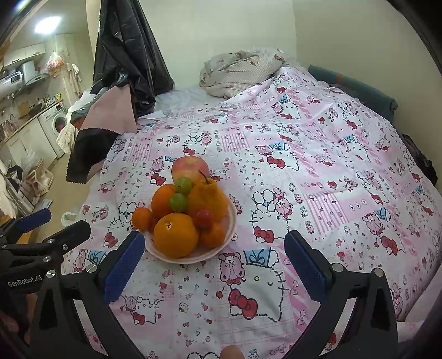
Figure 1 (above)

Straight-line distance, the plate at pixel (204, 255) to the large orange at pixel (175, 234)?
Approximately 6.4 centimeters.

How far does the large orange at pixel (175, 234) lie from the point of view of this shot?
Approximately 25.1 centimeters.

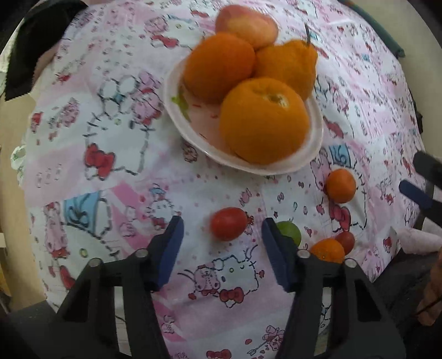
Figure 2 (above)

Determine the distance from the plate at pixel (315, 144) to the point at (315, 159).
Approximately 3.1 centimeters.

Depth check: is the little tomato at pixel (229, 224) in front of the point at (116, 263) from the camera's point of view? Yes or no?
No.

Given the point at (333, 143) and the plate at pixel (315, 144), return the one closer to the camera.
The plate at pixel (315, 144).

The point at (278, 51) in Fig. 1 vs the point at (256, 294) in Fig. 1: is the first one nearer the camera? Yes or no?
No.

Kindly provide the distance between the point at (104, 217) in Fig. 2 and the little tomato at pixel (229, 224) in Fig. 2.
Approximately 11.2 centimeters.

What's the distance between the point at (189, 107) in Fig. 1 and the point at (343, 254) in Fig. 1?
Approximately 96.1 centimeters.

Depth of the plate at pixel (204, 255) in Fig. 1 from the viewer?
Approximately 27.0 centimeters.

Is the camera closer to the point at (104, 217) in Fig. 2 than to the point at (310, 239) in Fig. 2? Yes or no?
Yes.

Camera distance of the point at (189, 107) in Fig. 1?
Approximately 90.3 centimeters.

